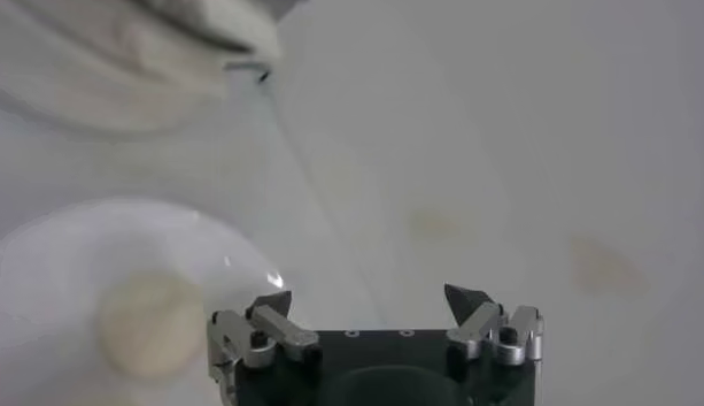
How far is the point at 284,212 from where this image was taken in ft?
1.760

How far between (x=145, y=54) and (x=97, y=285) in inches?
6.79

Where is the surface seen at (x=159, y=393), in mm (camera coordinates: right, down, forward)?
(-146, 144, 282)

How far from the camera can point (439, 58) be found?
1.819ft

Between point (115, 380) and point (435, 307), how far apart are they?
0.423 meters

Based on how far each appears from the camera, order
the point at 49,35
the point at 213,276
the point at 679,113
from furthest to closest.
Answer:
the point at 679,113 → the point at 213,276 → the point at 49,35

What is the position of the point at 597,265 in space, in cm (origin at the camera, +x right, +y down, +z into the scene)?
(31.3, 7.9, 47.6)

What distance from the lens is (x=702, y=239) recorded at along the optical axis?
43.3cm

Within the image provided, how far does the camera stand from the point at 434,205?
0.559m

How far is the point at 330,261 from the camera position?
0.565 m

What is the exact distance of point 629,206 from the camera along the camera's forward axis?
460mm

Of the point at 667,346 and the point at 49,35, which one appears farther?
the point at 667,346

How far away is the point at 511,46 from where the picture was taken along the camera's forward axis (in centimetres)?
51.2

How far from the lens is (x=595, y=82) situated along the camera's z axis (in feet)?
1.544

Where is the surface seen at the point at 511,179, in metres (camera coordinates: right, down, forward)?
(0.217, -0.031, 0.514)

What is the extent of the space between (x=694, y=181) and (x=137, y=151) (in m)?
0.618

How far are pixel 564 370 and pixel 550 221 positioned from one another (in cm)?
20.1

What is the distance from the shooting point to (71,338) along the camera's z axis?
0.832 feet

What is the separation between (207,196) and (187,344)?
172 mm

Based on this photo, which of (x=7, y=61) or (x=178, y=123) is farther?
(x=178, y=123)

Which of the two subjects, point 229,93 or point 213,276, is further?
point 229,93

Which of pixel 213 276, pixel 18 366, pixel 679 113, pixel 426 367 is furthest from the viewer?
pixel 679 113

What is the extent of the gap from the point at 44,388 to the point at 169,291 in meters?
0.109
